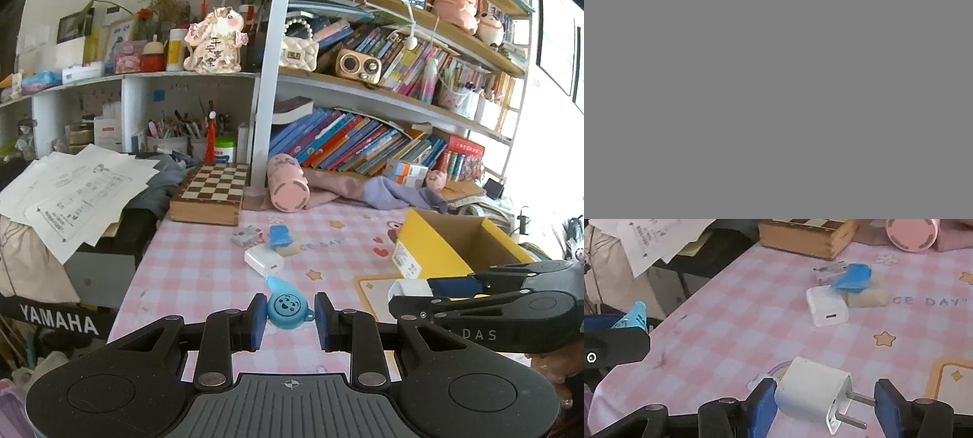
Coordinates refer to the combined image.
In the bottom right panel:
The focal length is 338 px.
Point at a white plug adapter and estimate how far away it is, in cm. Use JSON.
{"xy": [811, 394], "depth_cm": 13.5}
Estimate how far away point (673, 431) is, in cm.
8.3
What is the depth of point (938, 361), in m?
0.367
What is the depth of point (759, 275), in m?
0.527
